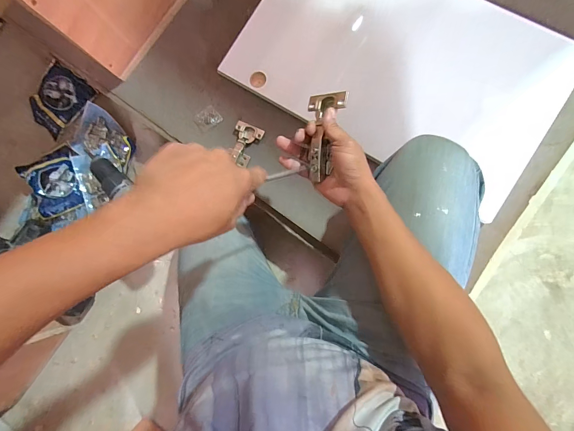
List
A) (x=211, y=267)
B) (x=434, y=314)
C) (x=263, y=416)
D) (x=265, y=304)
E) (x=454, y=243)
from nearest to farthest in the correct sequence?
(x=263, y=416), (x=434, y=314), (x=454, y=243), (x=265, y=304), (x=211, y=267)

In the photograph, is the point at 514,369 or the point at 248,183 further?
the point at 514,369

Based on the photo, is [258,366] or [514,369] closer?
[258,366]

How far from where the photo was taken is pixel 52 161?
774 millimetres

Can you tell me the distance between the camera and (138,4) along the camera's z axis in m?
0.618

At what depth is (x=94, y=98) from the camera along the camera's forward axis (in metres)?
0.783

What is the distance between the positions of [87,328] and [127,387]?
17.9cm

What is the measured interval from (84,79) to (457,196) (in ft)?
2.871

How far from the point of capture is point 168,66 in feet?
2.205

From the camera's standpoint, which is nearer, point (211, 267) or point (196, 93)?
point (211, 267)

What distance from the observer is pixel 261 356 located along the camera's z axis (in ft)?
1.153

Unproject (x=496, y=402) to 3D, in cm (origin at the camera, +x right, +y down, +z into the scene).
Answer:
(17.1, 15.2, 24.9)

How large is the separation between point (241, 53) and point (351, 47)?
0.761 ft

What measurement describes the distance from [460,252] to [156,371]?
0.714 m

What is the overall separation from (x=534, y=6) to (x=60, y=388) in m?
1.370

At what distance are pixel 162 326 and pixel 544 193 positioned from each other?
0.858 meters

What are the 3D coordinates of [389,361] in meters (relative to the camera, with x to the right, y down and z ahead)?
(0.130, 0.185, 0.389)

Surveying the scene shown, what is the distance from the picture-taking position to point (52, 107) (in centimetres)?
78.4

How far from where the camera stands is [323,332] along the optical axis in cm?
39.1

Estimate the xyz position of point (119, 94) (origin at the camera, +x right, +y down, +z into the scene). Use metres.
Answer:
(-0.378, -0.272, 0.693)

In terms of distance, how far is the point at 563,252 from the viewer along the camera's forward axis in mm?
647

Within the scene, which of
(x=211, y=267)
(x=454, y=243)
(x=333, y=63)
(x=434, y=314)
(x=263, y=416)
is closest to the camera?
(x=263, y=416)

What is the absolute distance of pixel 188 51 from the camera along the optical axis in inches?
26.43
